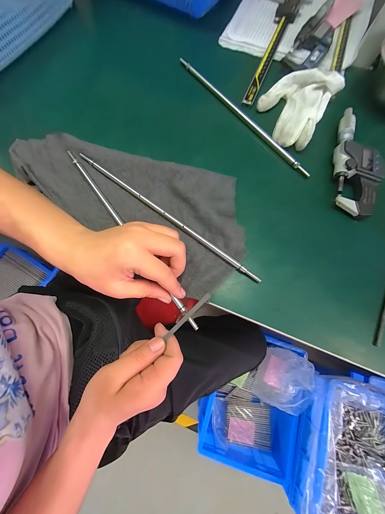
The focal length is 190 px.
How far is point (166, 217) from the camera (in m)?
0.226
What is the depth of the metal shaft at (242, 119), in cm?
26.7
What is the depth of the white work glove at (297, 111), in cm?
25.9
